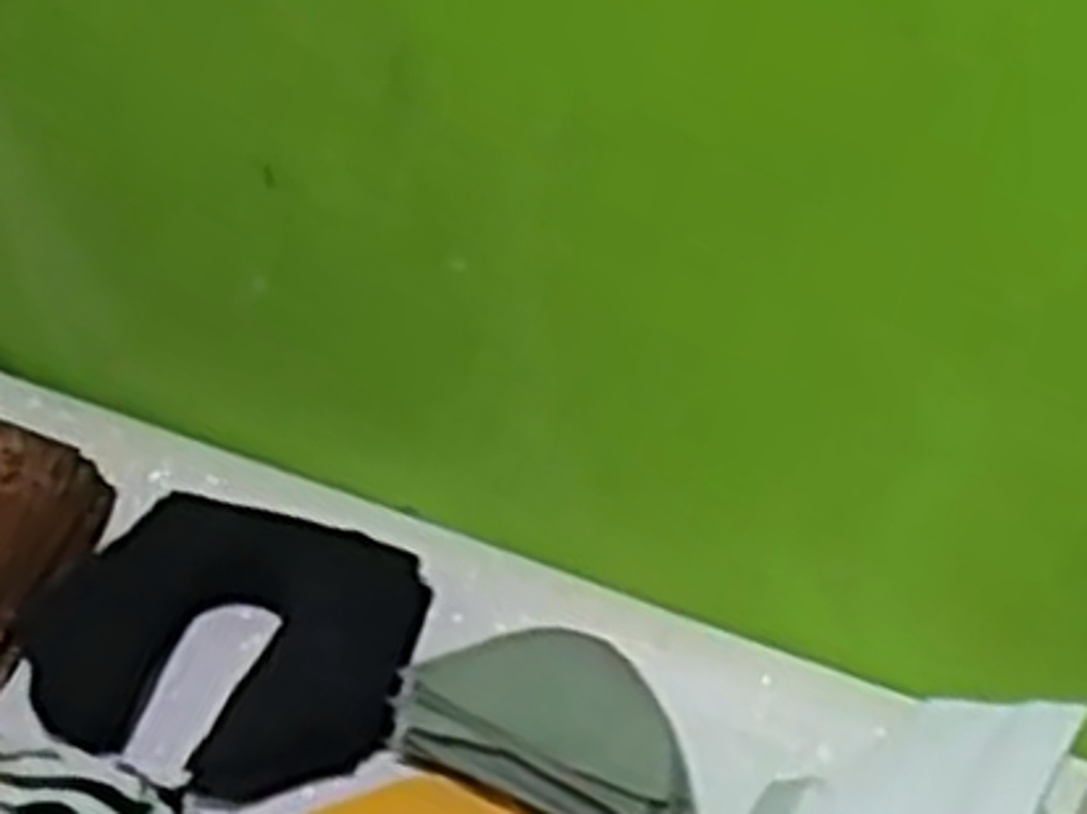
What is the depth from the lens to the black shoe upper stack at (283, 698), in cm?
74.2
